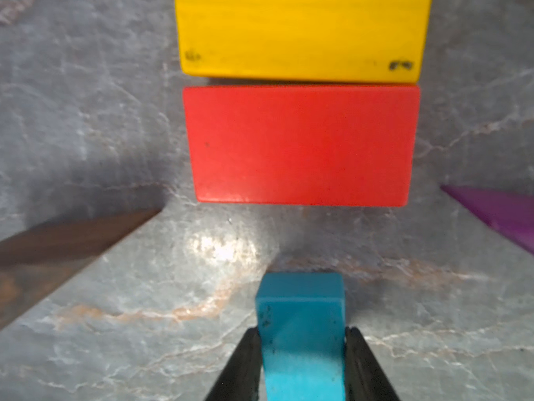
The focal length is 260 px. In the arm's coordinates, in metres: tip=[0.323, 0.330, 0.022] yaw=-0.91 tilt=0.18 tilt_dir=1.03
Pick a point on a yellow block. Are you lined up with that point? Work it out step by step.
Yellow block: pixel (270, 22)
Going straight down, the gripper lands at: (300, 347)
Offset right in the image ≈ -0.008 m
Offset up in the image ≈ 0.095 m
Image right, in the arm's axes = (cos(yaw), sin(yaw)) = (cos(-0.91), sin(-0.91)) = (0.614, -0.790)
Image up, in the arm's axes = (-sin(yaw), cos(yaw)) = (0.790, 0.614)
Move = offset right × image right + offset up × image up = -0.008 × (0.614, -0.790) + 0.095 × (0.790, 0.614) = (0.070, 0.065) m
Target = tip + move = (0.323, 0.330) + (0.070, 0.065) = (0.393, 0.395) m
Distance to move = √(0.070² + 0.065²) = 0.096 m
Lined up (within 0.02 m)? 0.096 ≥ 0.02, so no
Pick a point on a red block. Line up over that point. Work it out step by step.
Red block: pixel (296, 145)
Going straight down, the gripper lands at: (300, 347)
Offset right in the image ≈ -0.001 m
Offset up in the image ≈ 0.068 m
Image right, in the arm's axes = (cos(yaw), sin(yaw)) = (cos(-0.91), sin(-0.91)) = (0.614, -0.790)
Image up, in the arm's axes = (-sin(yaw), cos(yaw)) = (0.790, 0.614)
Move = offset right × image right + offset up × image up = -0.001 × (0.614, -0.790) + 0.068 × (0.790, 0.614) = (0.053, 0.043) m
Target = tip + move = (0.323, 0.330) + (0.053, 0.043) = (0.376, 0.373) m
Distance to move = √(0.053² + 0.043²) = 0.068 m
Already lined up (within 0.02 m)? 0.068 ≥ 0.02, so no
